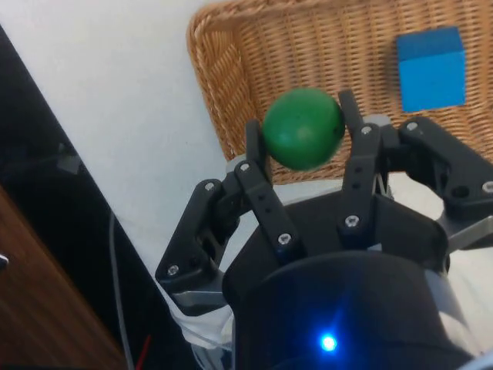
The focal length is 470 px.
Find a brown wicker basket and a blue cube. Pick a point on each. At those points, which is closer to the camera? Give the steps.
Brown wicker basket: pixel (256, 49), depth ≈ 45.3 cm
Blue cube: pixel (432, 55), depth ≈ 37.5 cm
Depths: 37.5 < 45.3
Closer: blue cube
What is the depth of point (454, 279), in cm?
63.0
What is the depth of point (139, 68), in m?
0.506
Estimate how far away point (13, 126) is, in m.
1.517
